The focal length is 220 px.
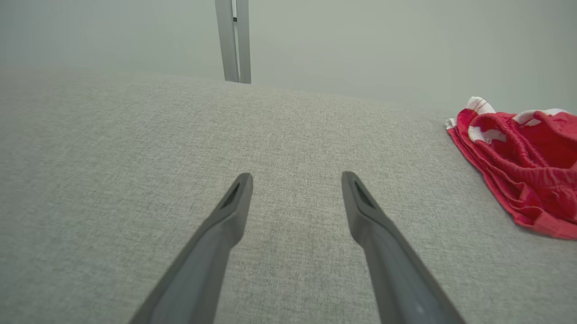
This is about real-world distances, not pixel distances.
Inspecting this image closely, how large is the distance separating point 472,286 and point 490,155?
13.4 cm

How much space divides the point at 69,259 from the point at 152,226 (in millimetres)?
44

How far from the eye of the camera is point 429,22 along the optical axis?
0.485m

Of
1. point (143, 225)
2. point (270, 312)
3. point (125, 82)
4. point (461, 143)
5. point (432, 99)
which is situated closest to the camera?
point (270, 312)

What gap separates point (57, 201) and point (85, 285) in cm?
7.0

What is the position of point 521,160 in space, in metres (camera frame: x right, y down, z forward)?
(0.197, 0.000, 0.179)

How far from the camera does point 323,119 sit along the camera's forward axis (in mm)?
252

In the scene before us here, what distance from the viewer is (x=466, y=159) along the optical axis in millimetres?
217

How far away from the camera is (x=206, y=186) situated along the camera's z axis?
0.525 feet

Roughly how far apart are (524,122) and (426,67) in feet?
1.367

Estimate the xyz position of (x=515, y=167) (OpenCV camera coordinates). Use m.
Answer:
(0.180, 0.005, 0.168)

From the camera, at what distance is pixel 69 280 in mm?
109

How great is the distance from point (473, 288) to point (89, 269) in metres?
0.213

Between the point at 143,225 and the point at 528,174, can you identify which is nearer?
the point at 143,225

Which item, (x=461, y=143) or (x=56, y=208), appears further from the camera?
(x=461, y=143)

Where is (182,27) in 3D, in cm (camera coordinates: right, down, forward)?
(-26.9, -34.1, 56.0)

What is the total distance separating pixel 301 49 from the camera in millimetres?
559

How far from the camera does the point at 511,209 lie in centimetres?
16.5

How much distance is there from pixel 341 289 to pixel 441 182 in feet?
0.434

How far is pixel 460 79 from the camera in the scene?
1.808 ft

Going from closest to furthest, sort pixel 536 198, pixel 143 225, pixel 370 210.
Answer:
pixel 370 210 < pixel 143 225 < pixel 536 198

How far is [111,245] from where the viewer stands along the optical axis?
0.124 m

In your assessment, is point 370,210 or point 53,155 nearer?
point 370,210
